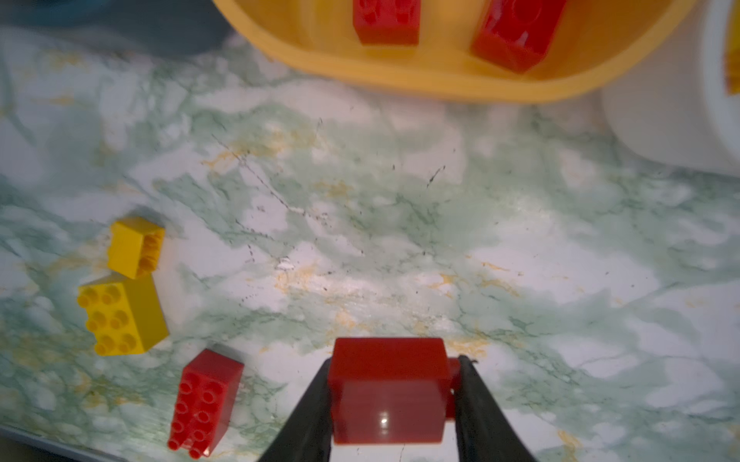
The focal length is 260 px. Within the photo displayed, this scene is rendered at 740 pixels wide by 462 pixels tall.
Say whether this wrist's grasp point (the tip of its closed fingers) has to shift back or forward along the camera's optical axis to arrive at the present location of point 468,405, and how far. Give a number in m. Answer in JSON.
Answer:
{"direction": "back", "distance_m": 0.025}

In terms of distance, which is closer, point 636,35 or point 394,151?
point 636,35

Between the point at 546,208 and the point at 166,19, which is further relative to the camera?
the point at 546,208

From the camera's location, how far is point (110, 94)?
16.0cm

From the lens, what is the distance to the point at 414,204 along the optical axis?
16.1 centimetres

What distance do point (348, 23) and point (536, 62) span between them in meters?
0.099

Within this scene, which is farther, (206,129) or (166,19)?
(206,129)

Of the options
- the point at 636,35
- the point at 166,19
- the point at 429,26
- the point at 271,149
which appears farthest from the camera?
the point at 271,149

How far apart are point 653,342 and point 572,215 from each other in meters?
0.099

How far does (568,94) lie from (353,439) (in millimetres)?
125

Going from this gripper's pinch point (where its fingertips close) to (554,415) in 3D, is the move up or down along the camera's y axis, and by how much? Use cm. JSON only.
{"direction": "down", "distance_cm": 7.5}

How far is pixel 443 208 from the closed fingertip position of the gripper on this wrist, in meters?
0.096

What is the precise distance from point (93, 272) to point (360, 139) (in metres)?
0.212

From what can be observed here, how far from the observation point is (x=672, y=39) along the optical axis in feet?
0.285

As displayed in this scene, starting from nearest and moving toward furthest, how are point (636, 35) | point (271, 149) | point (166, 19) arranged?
point (636, 35), point (166, 19), point (271, 149)

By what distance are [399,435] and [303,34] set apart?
17.6cm

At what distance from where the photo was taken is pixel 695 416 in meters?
0.175

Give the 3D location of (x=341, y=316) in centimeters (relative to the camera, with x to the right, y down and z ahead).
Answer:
(-3.2, 5.9, 17.8)

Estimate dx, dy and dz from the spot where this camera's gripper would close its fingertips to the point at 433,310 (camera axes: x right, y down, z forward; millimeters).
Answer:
(31, 3, 79)

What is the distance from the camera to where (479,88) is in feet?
0.280

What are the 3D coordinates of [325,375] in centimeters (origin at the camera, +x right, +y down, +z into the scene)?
(-2.0, 4.5, 8.2)

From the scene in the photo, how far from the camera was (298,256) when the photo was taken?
0.172m

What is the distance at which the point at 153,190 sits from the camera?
170mm

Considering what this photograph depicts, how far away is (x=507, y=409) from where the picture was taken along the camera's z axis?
183mm

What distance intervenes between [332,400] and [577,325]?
16.5 centimetres

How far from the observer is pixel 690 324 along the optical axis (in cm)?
16.3

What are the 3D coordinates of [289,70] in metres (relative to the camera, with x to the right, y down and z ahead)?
(-0.058, -0.086, 0.152)
